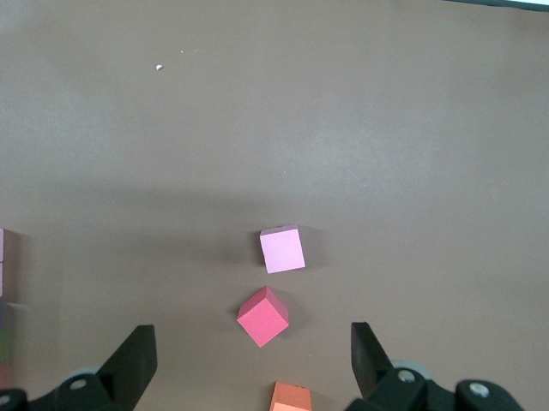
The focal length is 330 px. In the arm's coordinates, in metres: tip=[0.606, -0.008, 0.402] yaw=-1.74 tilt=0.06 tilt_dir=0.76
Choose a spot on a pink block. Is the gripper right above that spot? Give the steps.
Pink block: pixel (280, 244)
Spot straight below the gripper: (278, 222)
Offset right in the picture: about 0.004 m
Offset up in the picture: about -0.026 m
Picture right, in the arm's axes = (cos(yaw), sin(yaw)) = (cos(-1.74), sin(-1.74)) = (-0.168, -0.986)
Picture up, in the arm's axes = (-sin(yaw), cos(yaw)) = (0.986, -0.168)
Move = offset right * picture right + offset up * picture up = 0.004 * (-0.168, -0.986) + (-0.026) * (0.986, -0.168) = (-0.026, 0.000) m
New position = tip + move = (0.606, -0.008) + (-0.026, 0.000) = (0.580, -0.008) m
Length of the move = sqrt((-0.026)^2 + 0.000^2) = 0.026 m
Lined up (within 0.02 m)? 0.026 >= 0.02, so no
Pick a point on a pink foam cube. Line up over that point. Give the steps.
Pink foam cube: pixel (263, 314)
Spot straight below the gripper: (278, 222)
Offset right in the picture: about -0.023 m
Offset up in the picture: about -0.137 m
Picture right, in the arm's axes = (cos(yaw), sin(yaw)) = (cos(-1.74), sin(-1.74)) = (-0.168, -0.986)
Picture up, in the arm's axes = (-sin(yaw), cos(yaw)) = (0.986, -0.168)
Move = offset right * picture right + offset up * picture up = -0.023 * (-0.168, -0.986) + (-0.137) * (0.986, -0.168) = (-0.131, 0.046) m
New position = tip + move = (0.606, -0.008) + (-0.131, 0.046) = (0.475, 0.038) m
Length of the move = sqrt((-0.131)^2 + 0.046^2) = 0.139 m
Lined up to begin with (within 0.02 m)? 0.139 >= 0.02, so no
